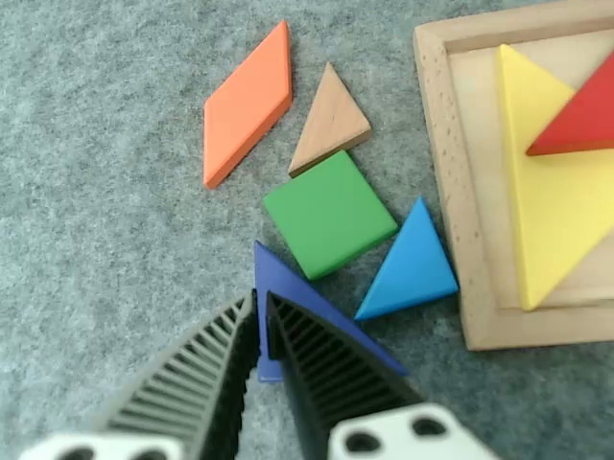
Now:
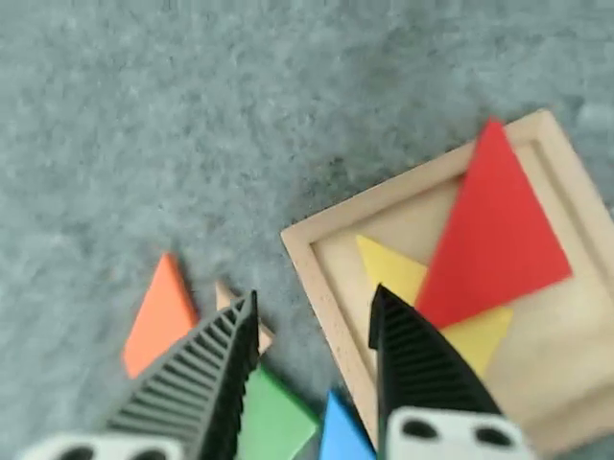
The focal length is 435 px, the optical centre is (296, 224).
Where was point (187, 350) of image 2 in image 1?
on the gripper
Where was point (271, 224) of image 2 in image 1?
[403, 31]
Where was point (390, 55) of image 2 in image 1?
out of view
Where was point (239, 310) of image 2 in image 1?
on the gripper
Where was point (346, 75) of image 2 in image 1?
out of view
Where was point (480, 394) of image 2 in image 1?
on the gripper
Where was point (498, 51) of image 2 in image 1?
out of view
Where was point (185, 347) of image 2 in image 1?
on the gripper
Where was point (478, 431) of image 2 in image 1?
on the gripper
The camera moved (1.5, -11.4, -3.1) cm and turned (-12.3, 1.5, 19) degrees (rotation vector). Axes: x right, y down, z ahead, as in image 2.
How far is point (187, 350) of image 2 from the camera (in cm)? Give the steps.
Match in image 1: it moves with the camera, so can't triangulate
Estimated depth ≈ 9.8 cm
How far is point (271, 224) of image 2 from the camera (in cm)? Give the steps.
Match in image 1: (403, 31)
Lens distortion: small
Without the rotation = (403, 31) rotated by (12.3, -1.5, -19) degrees = (311, -119)
Parallax in y = -119 - 224 = -343 px
Pixels from centre = -119 - 224 = -343 px
Depth = (focal length · move down - pixels from centre · move ahead) / parallax = (435 · (-11.4) - (-343) · (-3.1)) / (-343) = (-4959 - 1063.3) / (-343) = -6022.3 / (-343) = 17.6 cm
